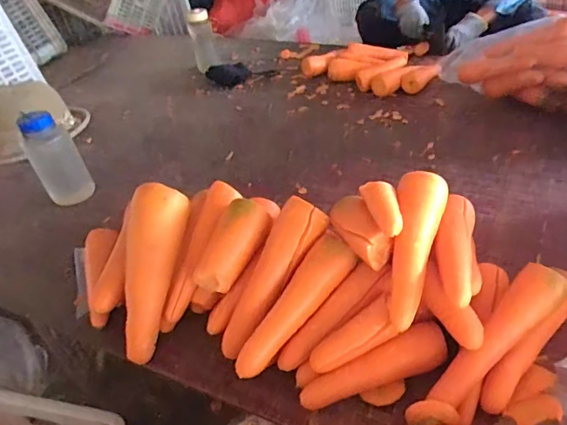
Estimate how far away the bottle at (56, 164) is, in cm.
89.2
